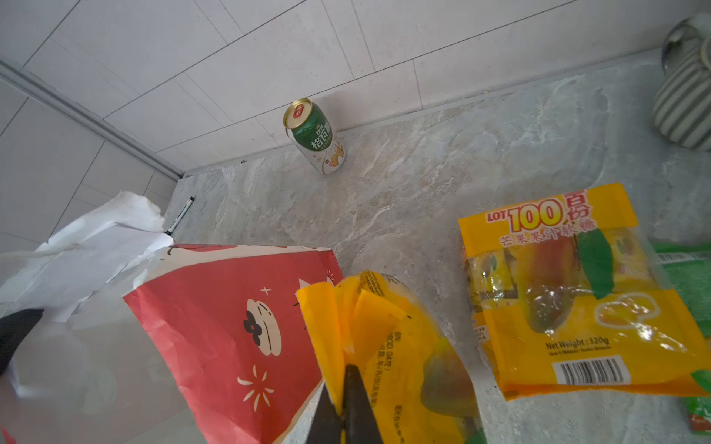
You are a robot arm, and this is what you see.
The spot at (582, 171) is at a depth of 29.0 cm.
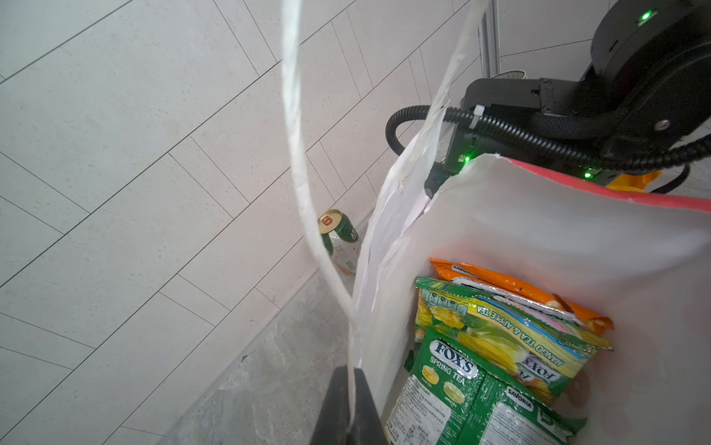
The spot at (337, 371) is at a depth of 8.3 cm.
